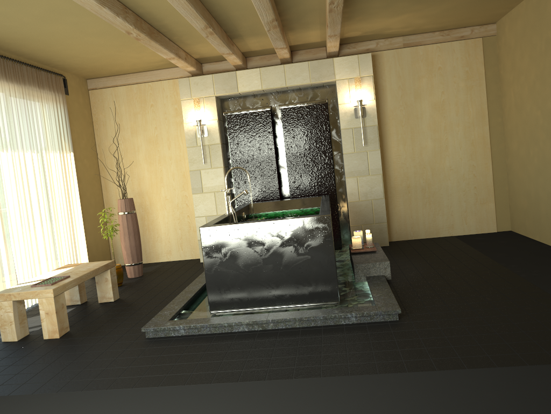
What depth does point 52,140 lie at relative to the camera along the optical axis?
5.60 metres

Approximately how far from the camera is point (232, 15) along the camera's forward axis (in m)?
4.63

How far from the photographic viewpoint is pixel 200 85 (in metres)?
6.17

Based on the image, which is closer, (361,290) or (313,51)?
(361,290)

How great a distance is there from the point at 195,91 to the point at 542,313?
464cm

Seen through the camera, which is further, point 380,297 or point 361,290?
point 361,290

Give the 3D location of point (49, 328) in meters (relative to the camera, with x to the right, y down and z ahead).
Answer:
(-1.81, 1.03, 3.81)

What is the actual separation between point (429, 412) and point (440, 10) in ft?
14.6

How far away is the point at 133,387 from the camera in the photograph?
2.75 meters

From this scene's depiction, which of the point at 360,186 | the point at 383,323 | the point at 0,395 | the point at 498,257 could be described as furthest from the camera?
the point at 360,186

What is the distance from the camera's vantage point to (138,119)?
663 cm

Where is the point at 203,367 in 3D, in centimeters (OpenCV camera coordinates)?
(-44, 103, 293)

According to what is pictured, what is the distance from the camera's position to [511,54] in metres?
5.64

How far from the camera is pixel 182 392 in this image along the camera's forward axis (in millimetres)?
2630

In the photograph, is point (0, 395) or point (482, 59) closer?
point (0, 395)

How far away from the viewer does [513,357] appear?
8.54 feet

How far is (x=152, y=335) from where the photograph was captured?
3585 millimetres

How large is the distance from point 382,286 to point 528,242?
2465mm

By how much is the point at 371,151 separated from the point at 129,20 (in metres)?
3.25

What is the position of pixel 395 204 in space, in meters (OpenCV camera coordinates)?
(1.60, 0.06, 6.36)

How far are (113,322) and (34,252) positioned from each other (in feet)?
5.24

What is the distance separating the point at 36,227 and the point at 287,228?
297 centimetres

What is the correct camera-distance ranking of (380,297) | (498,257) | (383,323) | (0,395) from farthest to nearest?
(498,257) > (380,297) > (383,323) > (0,395)
